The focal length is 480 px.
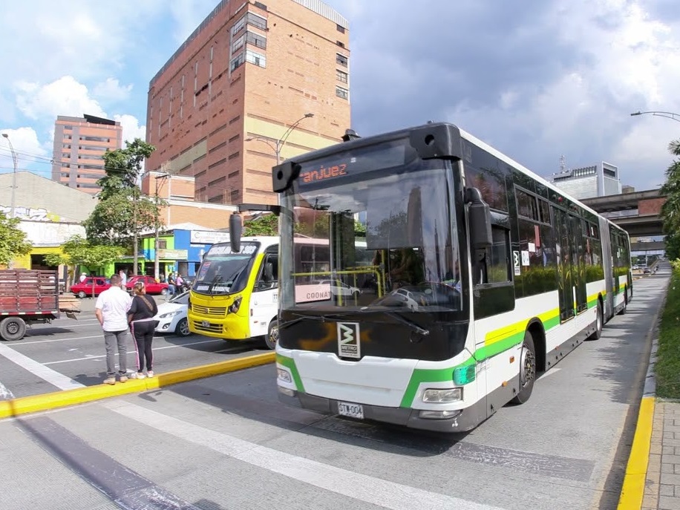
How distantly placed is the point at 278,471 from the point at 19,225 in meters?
49.4

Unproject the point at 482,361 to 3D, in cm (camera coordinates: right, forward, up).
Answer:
(140, 480, -105)

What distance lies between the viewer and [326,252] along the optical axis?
5.47 metres

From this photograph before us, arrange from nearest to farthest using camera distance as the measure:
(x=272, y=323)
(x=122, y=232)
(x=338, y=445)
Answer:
(x=338, y=445) → (x=272, y=323) → (x=122, y=232)

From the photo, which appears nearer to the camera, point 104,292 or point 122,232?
point 104,292

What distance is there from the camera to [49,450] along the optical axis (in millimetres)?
4970

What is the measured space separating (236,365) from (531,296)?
17.5ft

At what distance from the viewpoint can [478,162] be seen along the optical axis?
17.0 ft

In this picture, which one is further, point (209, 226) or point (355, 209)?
point (209, 226)

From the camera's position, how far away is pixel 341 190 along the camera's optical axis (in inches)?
205

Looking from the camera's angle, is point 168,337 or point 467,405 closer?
point 467,405

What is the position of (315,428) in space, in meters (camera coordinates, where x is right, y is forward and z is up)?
(-0.30, 5.68, -2.05)

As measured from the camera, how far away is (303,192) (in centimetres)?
548

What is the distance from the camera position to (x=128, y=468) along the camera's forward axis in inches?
176

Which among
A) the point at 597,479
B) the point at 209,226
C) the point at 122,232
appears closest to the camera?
the point at 597,479

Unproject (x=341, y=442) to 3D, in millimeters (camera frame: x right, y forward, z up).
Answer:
(18, 5206, -2022)

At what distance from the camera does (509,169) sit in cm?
619

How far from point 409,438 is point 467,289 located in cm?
190

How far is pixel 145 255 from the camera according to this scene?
43573mm

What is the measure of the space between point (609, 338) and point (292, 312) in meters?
9.82

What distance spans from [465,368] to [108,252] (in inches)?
1400

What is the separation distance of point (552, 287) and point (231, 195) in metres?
68.0

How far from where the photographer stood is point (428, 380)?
4.37 meters
